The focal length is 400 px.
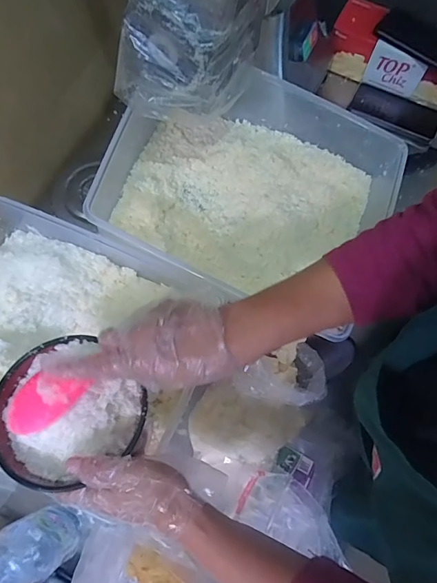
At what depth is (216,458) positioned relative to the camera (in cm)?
51.3

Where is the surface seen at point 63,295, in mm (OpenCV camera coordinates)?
(-210, 5, 544)

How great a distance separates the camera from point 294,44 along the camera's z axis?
60.9 centimetres

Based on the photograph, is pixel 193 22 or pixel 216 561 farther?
pixel 193 22

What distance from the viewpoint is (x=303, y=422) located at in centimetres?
53.4

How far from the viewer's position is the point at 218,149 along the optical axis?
0.608m

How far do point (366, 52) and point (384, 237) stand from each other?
0.544 meters

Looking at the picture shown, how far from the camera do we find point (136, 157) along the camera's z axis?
1.980ft

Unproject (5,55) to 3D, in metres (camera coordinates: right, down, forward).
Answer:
(-0.281, -0.311, 0.529)

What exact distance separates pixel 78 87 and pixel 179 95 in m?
0.300

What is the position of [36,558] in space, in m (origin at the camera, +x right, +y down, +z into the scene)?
(-0.194, 0.285, 0.428)

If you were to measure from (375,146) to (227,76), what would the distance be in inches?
9.05

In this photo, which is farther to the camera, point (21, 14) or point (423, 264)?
point (21, 14)

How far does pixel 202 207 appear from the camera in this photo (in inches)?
23.68

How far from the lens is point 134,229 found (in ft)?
1.859

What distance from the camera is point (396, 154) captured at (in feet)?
1.766

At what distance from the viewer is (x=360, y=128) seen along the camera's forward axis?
539mm

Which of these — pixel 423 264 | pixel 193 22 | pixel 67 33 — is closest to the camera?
pixel 423 264

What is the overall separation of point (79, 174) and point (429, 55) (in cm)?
63.6

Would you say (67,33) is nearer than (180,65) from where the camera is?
No

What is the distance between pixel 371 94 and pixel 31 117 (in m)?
0.617

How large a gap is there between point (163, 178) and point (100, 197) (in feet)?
0.306

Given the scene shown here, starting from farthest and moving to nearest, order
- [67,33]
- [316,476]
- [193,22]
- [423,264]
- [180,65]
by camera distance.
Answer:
[67,33], [316,476], [180,65], [193,22], [423,264]
